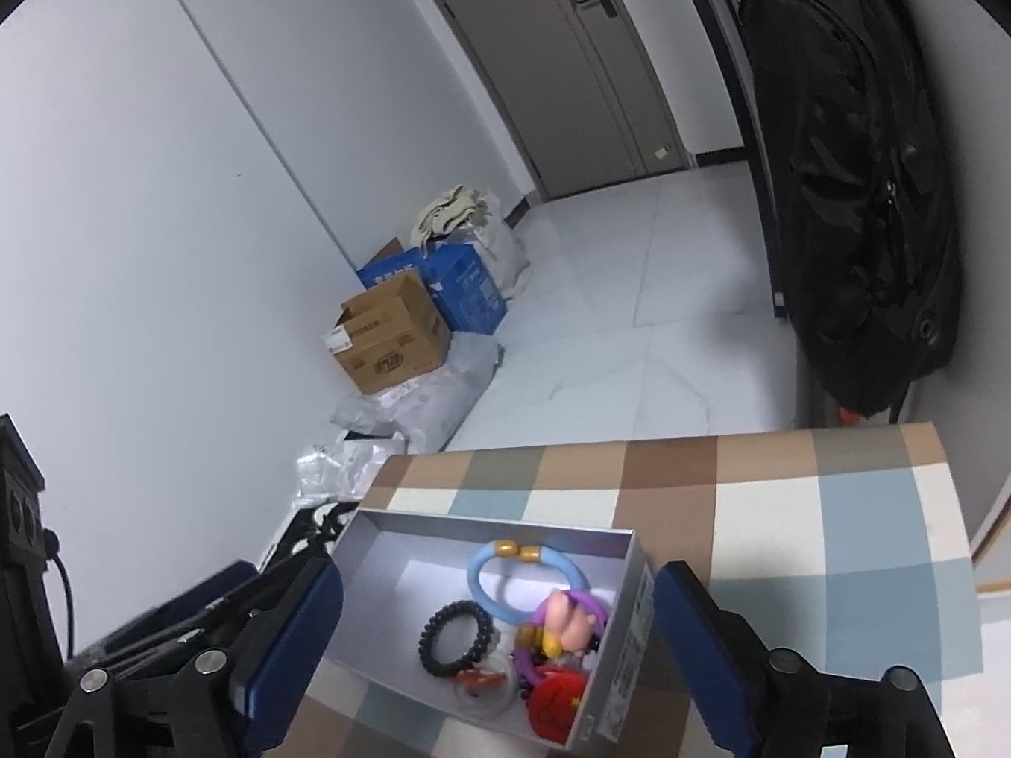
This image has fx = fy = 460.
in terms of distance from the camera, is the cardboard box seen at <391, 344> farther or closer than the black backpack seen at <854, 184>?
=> farther
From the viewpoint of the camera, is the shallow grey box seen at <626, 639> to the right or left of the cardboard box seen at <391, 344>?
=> right
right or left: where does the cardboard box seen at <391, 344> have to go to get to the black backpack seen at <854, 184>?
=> right
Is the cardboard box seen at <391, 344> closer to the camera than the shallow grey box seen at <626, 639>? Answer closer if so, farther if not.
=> farther
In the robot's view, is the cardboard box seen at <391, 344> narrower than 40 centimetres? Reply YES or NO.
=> YES
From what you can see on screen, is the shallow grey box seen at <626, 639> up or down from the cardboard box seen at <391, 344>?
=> down
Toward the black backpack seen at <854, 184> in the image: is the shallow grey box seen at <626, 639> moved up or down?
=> up
